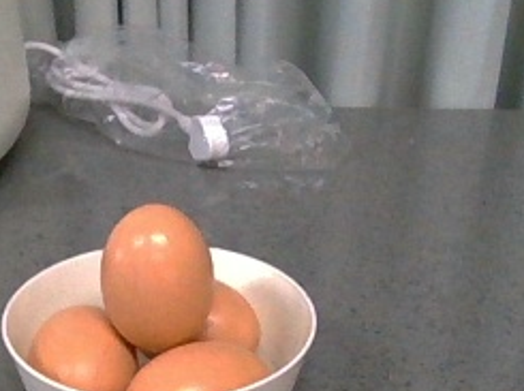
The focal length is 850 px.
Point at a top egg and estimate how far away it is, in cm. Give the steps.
Position in the image: (157, 257)
Endpoints: (157, 204), (157, 351)
Apparent span = 351 - 204 = 147 px
Physical span: about 5.4 cm
Distance = focal length * physical span / apparent span = 850 * 5.4 / 147 = 31.2 cm
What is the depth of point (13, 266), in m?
0.462
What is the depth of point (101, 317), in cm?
33.7
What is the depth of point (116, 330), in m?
0.329
